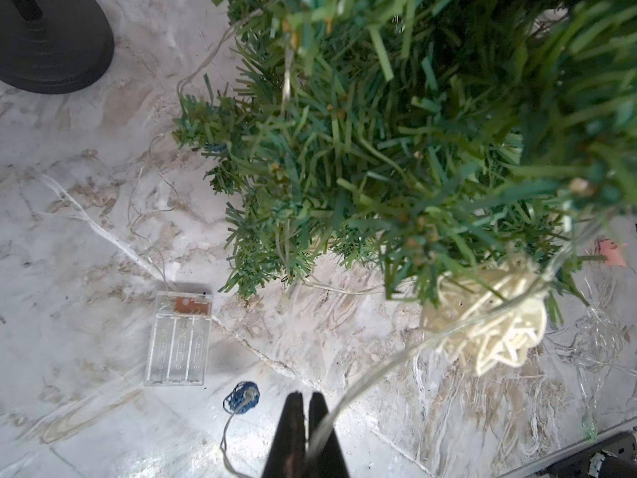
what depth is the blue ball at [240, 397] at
About 29.3cm
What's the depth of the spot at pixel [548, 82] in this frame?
About 6.8cm
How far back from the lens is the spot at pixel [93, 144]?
About 27.8cm
